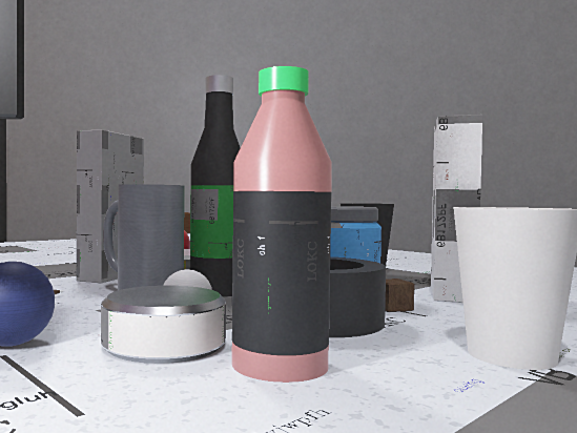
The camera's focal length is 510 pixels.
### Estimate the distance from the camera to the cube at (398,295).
~18.9 inches

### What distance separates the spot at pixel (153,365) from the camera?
~12.0 inches

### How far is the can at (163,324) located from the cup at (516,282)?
~8.4 inches

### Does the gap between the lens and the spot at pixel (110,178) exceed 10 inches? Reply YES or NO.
YES

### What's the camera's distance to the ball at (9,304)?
~12.0 inches

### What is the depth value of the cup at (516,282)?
~12.7 inches

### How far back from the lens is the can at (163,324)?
~11.9 inches

